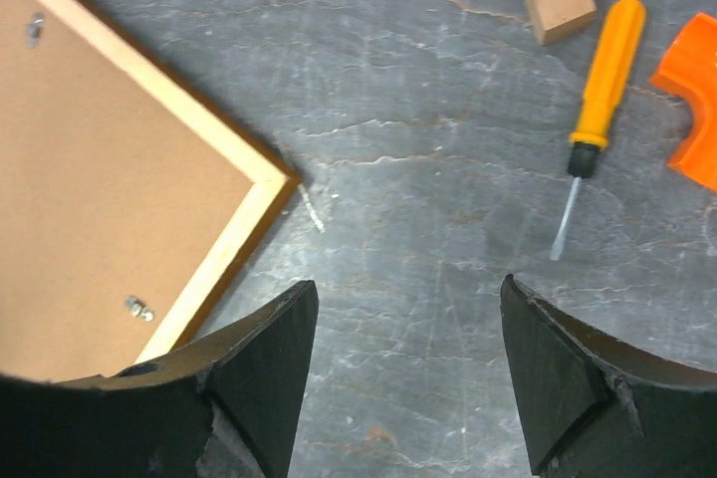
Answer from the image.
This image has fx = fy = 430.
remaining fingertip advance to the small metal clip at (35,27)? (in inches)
Roughly 8.1in
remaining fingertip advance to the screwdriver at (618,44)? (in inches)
Roughly 5.0in
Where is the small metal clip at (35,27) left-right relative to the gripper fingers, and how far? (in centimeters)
24.7cm to the left
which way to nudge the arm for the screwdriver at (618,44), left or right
Right
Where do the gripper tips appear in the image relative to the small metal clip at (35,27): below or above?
Below
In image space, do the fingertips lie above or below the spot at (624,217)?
Below
